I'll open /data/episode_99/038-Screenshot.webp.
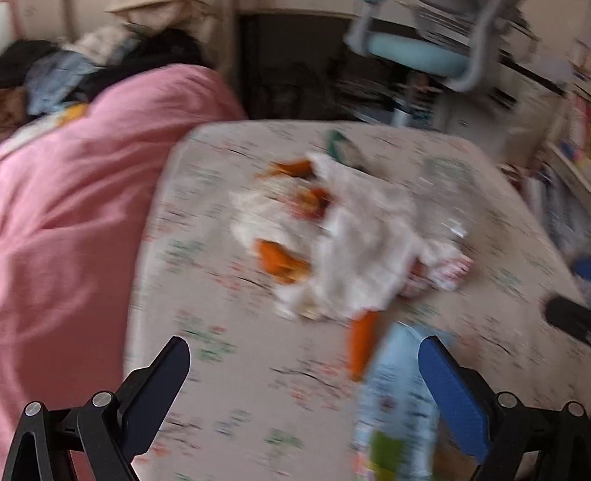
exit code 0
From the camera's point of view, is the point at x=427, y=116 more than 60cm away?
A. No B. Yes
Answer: B
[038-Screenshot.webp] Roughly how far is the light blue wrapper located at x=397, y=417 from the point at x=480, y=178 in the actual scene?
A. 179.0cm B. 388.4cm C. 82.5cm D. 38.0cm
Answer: D
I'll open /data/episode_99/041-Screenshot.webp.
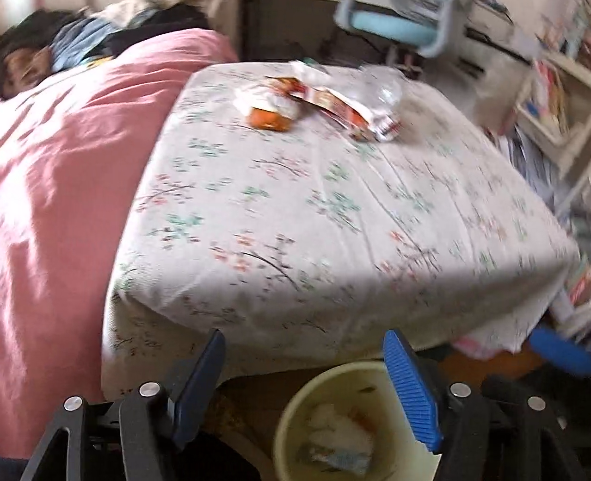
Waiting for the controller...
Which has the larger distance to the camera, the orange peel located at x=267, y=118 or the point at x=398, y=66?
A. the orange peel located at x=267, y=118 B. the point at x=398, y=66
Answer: B
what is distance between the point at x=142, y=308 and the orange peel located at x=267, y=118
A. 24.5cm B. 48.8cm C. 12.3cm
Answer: A
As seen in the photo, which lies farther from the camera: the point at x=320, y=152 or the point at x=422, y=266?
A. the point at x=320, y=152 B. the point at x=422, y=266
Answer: A
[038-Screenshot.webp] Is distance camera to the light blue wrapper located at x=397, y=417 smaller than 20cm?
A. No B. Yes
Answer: B
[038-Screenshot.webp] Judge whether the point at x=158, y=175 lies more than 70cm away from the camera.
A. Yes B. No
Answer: B
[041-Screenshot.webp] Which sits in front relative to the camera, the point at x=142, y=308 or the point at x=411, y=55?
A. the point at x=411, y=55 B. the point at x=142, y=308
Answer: B
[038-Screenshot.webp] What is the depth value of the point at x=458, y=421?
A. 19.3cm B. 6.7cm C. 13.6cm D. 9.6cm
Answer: B
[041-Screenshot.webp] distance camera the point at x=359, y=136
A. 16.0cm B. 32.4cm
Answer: B
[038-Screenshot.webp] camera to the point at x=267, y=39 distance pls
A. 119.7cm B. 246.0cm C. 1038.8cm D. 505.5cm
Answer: A
